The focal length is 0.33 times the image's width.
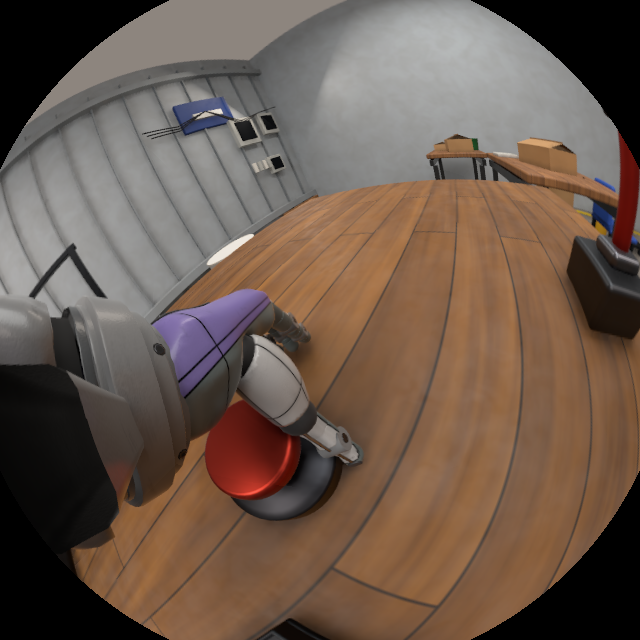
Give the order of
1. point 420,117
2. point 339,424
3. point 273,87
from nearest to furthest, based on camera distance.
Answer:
point 339,424 < point 420,117 < point 273,87

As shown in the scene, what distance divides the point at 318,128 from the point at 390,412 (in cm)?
510.5

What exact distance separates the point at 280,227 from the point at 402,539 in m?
0.81

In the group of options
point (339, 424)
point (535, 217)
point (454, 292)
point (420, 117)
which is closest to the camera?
point (339, 424)

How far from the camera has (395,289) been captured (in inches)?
9.58

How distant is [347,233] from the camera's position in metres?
0.43

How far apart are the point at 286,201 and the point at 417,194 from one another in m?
4.29

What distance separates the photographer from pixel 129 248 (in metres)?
1.97

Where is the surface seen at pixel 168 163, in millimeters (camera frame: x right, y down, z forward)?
(-2307, -2383, 2027)

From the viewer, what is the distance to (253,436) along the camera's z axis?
11.2 cm

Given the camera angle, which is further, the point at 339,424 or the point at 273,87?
the point at 273,87

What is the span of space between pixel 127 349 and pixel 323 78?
202.93 inches

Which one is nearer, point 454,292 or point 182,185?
point 454,292

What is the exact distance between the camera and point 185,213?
8.293 ft

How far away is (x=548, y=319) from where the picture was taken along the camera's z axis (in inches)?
4.92

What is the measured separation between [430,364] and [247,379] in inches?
5.71

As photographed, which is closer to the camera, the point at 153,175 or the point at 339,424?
the point at 339,424

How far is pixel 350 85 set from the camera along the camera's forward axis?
2.17 m

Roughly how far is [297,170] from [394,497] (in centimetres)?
541.3

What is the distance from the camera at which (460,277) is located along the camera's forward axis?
0.22 m

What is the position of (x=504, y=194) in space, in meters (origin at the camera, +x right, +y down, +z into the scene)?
(0.515, -0.351, 0.360)

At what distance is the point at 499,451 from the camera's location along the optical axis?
8.6cm

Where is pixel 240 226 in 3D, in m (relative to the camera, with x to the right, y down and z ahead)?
(-1.416, -1.665, 3.366)
